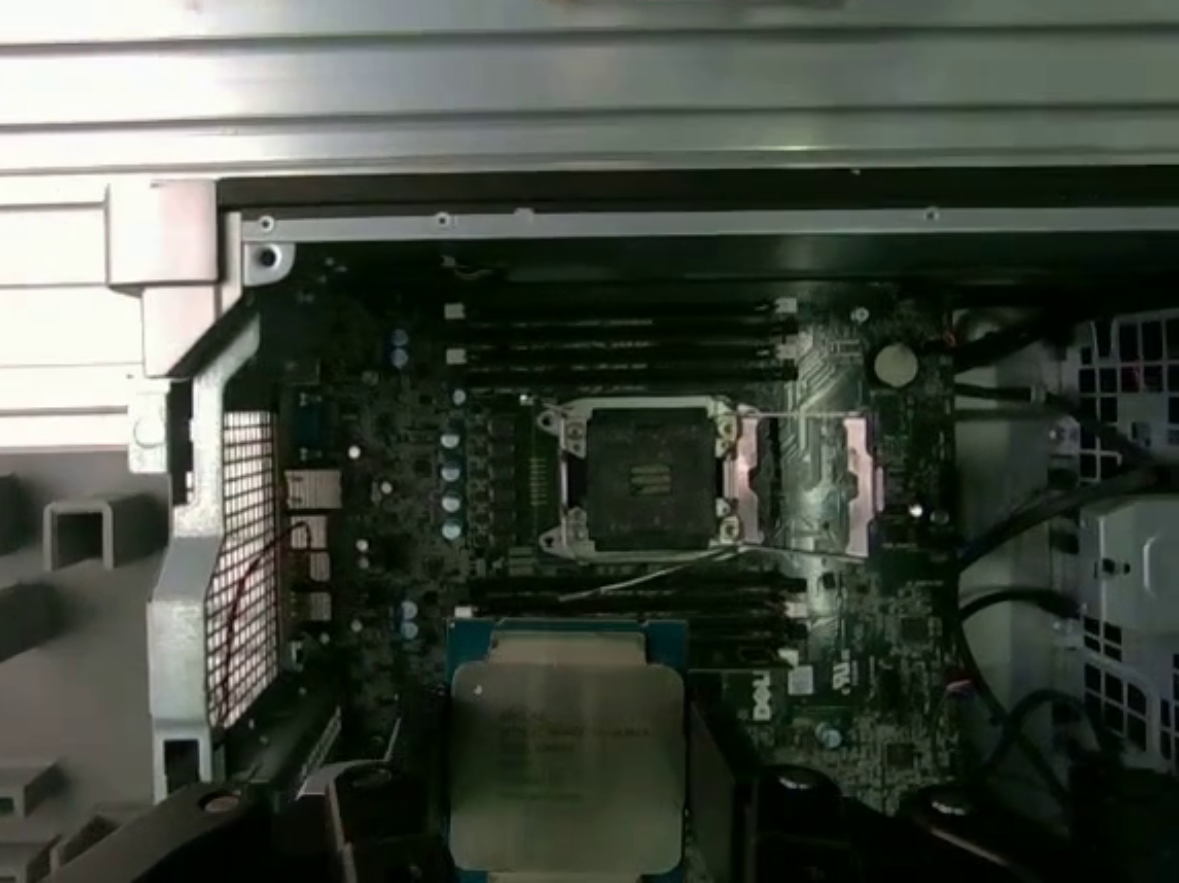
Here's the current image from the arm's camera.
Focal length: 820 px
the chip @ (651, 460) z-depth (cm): 37.5
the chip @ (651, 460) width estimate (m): 0.059
